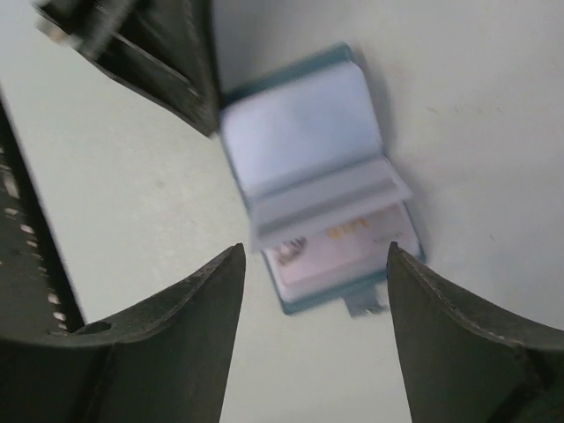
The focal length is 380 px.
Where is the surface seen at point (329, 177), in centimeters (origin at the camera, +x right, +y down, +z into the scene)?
(3.2, -2.2, 24.9)

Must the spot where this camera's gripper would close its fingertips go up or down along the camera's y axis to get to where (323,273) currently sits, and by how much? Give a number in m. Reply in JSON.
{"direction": "down", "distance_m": 0.026}

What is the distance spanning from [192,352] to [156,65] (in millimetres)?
185

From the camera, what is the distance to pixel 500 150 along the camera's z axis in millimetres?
245

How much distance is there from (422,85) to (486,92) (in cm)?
4.4

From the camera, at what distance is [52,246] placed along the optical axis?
11.46 inches

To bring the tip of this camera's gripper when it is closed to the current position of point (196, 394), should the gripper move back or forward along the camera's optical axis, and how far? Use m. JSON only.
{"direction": "back", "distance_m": 0.059}

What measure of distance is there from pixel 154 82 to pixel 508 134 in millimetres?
230

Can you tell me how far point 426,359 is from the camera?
3.52 inches

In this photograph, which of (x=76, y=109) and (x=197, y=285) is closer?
(x=197, y=285)

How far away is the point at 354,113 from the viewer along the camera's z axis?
0.25 meters

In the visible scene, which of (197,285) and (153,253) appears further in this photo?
(153,253)

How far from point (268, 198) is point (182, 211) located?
0.07m

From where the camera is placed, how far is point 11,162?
11.63 inches

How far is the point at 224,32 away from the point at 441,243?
0.21 meters

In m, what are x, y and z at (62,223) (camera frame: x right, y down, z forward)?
(-0.158, 0.009, 0.290)

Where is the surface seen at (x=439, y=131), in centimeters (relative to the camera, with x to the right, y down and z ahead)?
(10.8, -5.5, 25.1)

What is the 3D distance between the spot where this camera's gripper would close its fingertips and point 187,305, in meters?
0.07

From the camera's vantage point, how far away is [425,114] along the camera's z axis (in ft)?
0.83

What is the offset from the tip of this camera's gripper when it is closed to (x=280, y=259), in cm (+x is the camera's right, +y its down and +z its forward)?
(-1.3, 1.6, 11.6)

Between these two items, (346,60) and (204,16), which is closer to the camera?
(204,16)

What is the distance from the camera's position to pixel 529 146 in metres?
0.24

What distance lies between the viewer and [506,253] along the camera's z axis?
0.24m

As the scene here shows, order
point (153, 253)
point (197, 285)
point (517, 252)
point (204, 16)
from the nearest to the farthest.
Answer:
point (197, 285) → point (204, 16) → point (517, 252) → point (153, 253)

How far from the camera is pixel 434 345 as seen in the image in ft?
0.28

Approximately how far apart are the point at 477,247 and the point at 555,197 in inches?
2.47

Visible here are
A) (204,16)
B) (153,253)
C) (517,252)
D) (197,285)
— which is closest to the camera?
(197,285)
